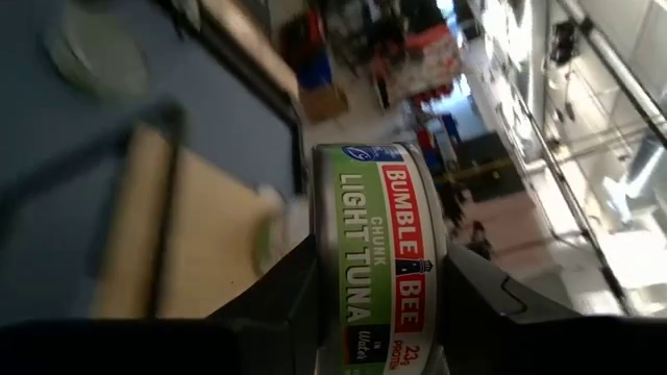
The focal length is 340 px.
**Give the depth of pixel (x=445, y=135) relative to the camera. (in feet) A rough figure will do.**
13 feet

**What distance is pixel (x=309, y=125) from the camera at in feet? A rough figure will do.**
10 feet

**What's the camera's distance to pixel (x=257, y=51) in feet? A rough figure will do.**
2 feet

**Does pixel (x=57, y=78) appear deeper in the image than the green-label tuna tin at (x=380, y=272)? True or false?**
True

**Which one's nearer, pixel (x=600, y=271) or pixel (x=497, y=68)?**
Pixel (x=600, y=271)

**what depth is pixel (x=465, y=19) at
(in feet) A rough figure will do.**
14 feet

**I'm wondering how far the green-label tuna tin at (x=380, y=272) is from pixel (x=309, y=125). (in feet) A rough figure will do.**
10 feet

